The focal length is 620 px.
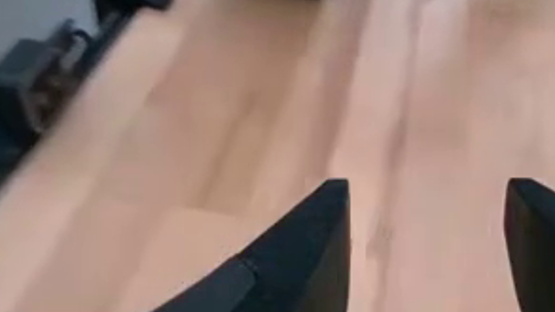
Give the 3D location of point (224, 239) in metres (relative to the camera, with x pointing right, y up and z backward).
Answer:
(-0.030, -0.049, -0.377)

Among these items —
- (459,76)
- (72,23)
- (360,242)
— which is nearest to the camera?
(360,242)

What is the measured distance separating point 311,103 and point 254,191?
0.316ft

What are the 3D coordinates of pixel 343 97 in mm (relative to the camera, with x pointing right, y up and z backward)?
(52, 46, -471)

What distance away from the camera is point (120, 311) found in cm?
34.3

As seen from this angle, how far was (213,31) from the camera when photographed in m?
0.513

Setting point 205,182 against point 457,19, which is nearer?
point 205,182

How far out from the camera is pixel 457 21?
1.827 feet

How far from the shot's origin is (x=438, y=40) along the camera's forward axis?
532 millimetres

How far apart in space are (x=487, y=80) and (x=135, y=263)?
1.041 feet

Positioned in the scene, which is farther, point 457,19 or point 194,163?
point 457,19

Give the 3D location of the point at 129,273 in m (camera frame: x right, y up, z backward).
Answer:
(-0.079, -0.063, -0.358)

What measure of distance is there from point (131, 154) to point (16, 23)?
56.26 inches

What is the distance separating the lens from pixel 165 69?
47.5cm

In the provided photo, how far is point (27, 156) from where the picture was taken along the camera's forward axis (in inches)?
16.03

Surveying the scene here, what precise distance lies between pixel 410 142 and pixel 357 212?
79 mm

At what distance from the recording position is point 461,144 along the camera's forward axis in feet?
1.464

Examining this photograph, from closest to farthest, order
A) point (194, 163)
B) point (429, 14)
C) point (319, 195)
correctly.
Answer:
point (319, 195) < point (194, 163) < point (429, 14)

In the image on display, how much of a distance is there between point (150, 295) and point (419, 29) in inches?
13.13

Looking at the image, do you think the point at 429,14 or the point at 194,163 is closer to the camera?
the point at 194,163

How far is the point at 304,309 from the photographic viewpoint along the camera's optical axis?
67 mm

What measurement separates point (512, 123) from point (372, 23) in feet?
0.515

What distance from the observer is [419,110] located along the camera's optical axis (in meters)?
0.468
